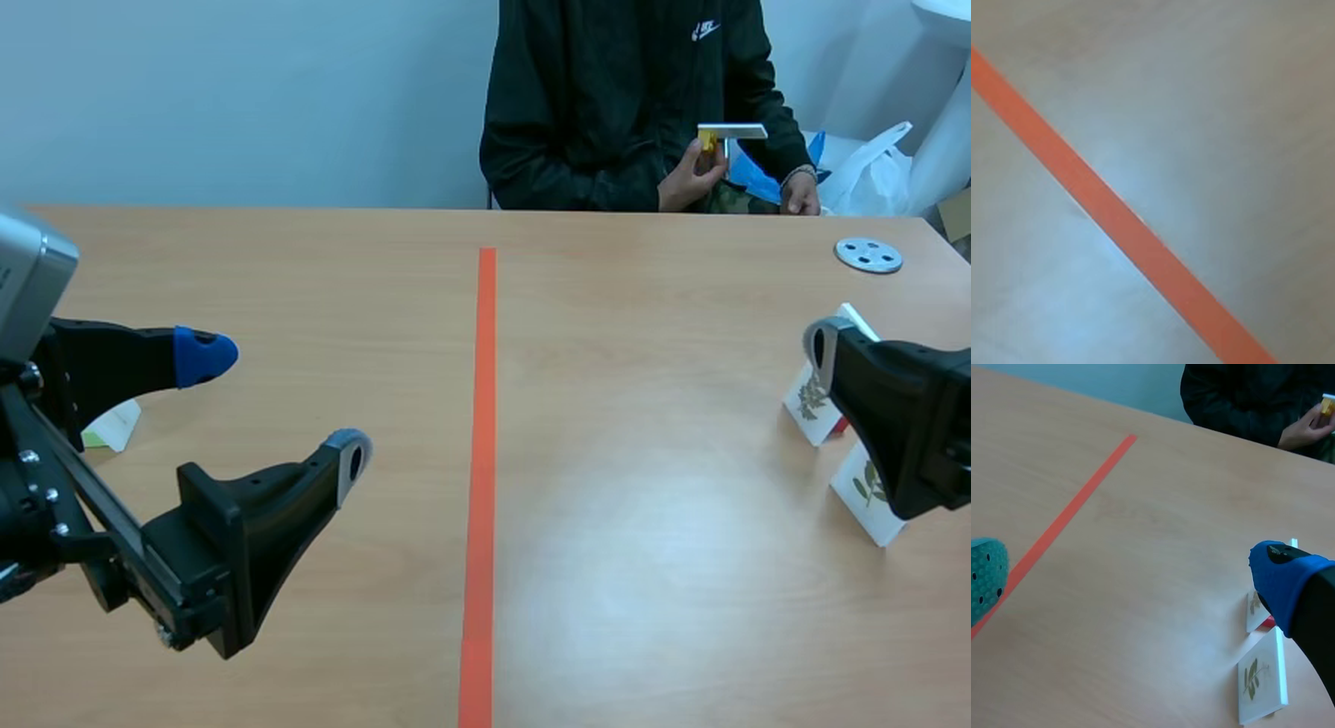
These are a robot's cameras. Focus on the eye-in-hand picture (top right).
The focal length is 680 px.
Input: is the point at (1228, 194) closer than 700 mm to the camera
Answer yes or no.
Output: yes
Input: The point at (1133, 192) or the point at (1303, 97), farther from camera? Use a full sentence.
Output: Measured from the camera, the farther of the point at (1133, 192) and the point at (1303, 97) is the point at (1303, 97).
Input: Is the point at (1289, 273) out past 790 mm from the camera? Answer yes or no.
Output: no
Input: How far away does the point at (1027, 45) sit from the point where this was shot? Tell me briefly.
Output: The depth of the point at (1027, 45) is 438 mm.
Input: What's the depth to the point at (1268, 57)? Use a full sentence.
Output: In this image, the depth of the point at (1268, 57) is roughly 449 mm.
